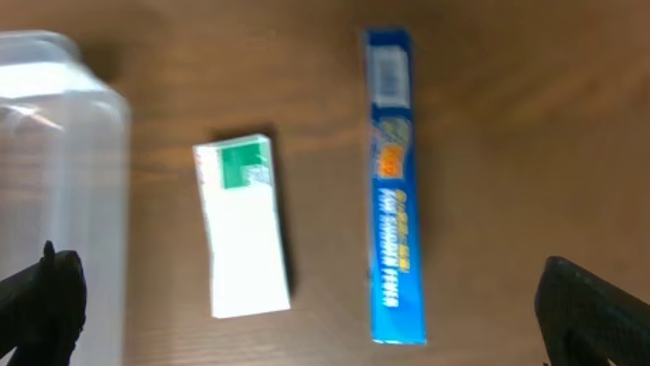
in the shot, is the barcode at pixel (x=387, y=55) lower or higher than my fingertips higher
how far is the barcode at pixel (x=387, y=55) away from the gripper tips about 188 mm
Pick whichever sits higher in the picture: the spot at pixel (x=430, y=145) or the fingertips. the spot at pixel (x=430, y=145)
